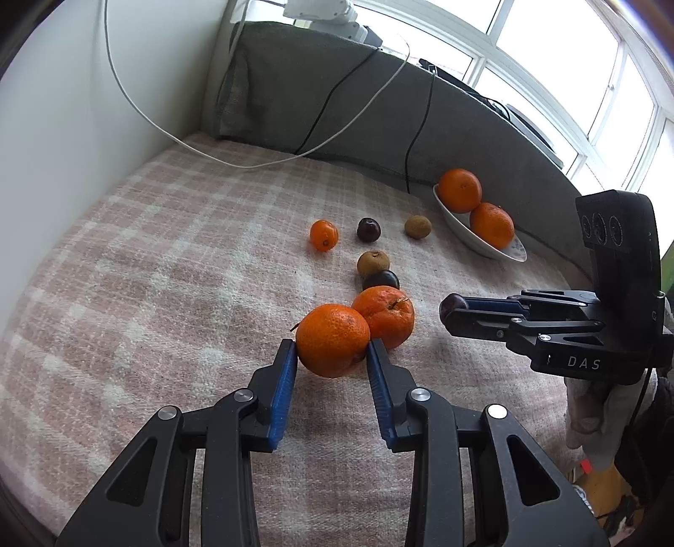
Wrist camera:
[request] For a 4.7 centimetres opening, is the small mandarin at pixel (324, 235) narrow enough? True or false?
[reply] True
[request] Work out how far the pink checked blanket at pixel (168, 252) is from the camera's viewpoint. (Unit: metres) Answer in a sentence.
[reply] In camera coordinates, the pink checked blanket at pixel (168, 252) has a depth of 0.16 metres.
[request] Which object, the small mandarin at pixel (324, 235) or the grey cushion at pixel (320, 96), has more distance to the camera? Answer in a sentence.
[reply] Given the small mandarin at pixel (324, 235) and the grey cushion at pixel (320, 96), the farther one from the lens is the grey cushion.
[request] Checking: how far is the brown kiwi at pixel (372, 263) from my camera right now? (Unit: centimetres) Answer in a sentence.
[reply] Measured from the camera, the brown kiwi at pixel (372, 263) is 19 centimetres away.
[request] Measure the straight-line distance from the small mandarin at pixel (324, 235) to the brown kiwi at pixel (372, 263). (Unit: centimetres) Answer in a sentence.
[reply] A straight line from the small mandarin at pixel (324, 235) to the brown kiwi at pixel (372, 263) would be 4 centimetres long.
